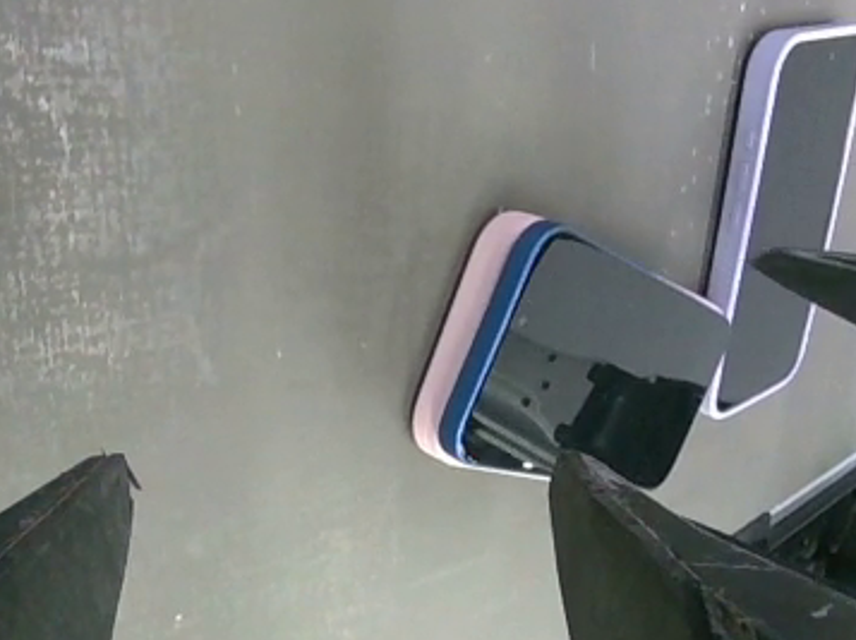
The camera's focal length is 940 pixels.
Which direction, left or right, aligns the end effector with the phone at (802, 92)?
right
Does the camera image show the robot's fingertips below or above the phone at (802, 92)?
below
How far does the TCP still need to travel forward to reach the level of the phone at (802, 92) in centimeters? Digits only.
21.1
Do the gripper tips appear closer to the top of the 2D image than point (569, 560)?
yes
